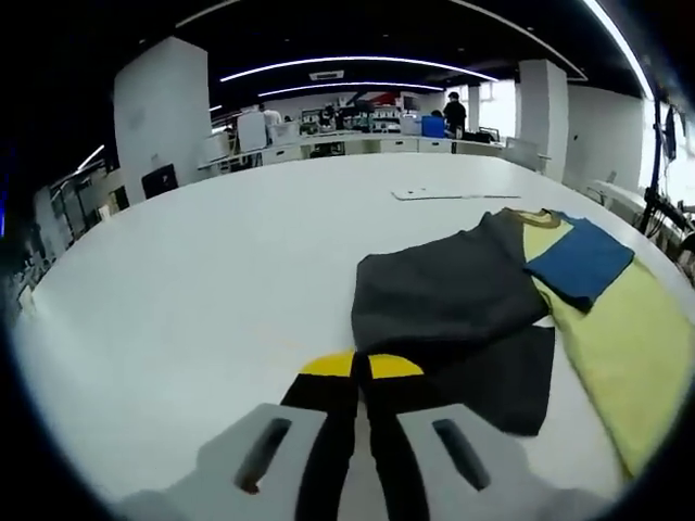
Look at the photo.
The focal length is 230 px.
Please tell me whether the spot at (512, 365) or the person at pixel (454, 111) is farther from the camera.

person at pixel (454, 111)

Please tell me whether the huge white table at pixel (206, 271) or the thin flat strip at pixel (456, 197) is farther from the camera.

thin flat strip

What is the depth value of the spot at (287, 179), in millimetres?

556

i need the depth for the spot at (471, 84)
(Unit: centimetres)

452.6

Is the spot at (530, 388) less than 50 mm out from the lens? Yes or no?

No

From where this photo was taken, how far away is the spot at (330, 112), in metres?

4.870

